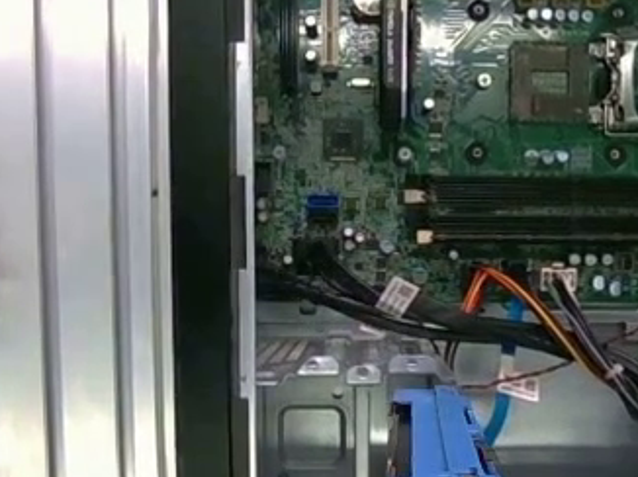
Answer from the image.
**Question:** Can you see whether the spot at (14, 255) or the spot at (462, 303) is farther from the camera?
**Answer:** spot at (14, 255)

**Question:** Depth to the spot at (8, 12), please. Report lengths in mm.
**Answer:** 450

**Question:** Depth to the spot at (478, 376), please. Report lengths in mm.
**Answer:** 369

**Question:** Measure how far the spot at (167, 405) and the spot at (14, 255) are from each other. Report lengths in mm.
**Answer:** 118

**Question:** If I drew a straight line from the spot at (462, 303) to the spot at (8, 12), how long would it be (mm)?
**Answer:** 292

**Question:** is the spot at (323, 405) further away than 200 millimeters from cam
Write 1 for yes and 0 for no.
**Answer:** 1

